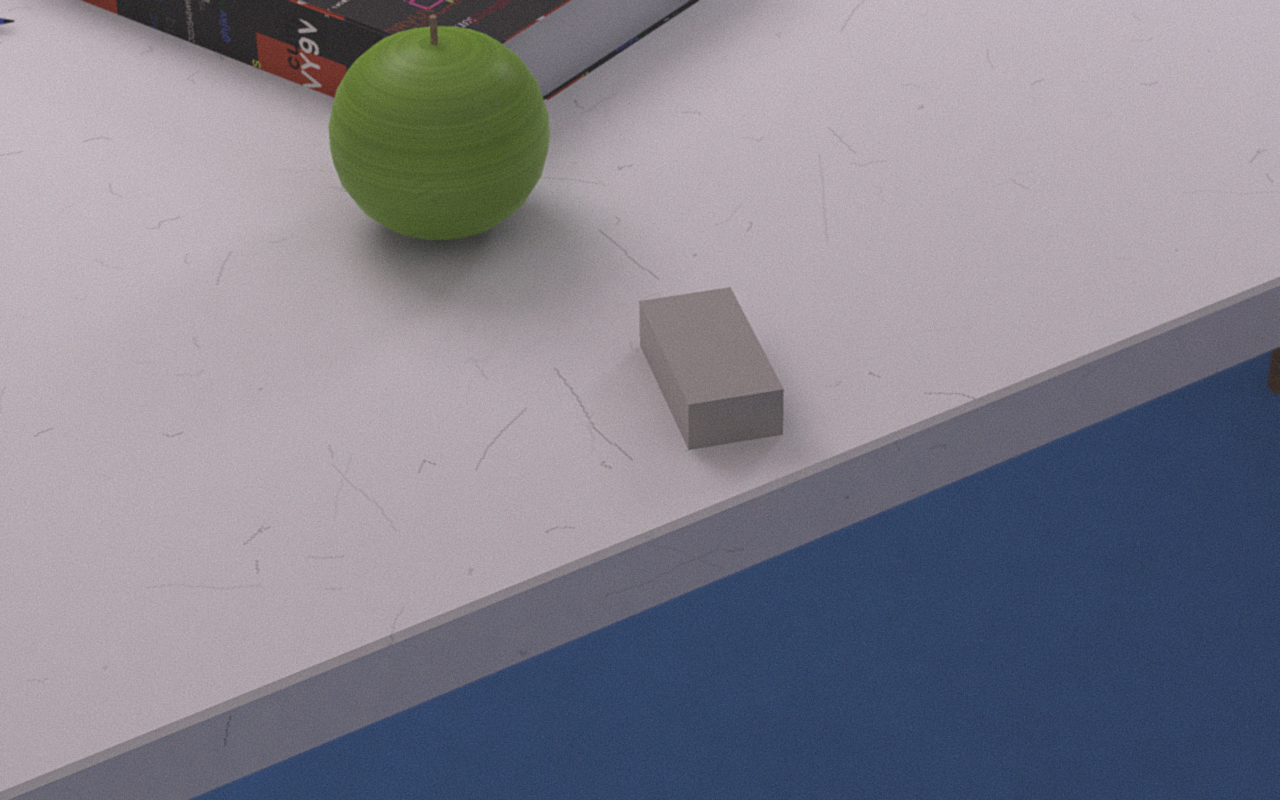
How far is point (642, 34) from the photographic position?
1222 millimetres

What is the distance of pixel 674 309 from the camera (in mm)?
1037

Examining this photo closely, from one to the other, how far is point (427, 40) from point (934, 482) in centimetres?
22.7

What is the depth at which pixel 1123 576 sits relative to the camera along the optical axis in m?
2.458

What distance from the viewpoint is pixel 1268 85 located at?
3.893ft

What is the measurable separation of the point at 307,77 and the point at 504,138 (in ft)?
0.490

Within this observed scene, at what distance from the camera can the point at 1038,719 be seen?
7.622 ft

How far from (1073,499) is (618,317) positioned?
1518mm

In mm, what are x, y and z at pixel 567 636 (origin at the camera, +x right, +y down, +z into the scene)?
(-22, 71, 970)

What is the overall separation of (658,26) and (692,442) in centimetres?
27.5

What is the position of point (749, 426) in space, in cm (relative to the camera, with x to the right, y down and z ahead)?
(3.4, 0.8, 100.5)

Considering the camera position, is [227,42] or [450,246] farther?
[227,42]

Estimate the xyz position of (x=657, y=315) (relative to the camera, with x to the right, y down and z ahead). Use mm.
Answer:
(6, -27, 1035)

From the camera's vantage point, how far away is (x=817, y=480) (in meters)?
0.999

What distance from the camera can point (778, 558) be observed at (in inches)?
97.70

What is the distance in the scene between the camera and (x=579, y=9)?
1184 millimetres

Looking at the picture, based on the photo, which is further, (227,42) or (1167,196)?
(227,42)

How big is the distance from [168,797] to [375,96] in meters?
0.268

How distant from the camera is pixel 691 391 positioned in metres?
0.999

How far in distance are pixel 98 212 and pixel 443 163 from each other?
0.457 feet
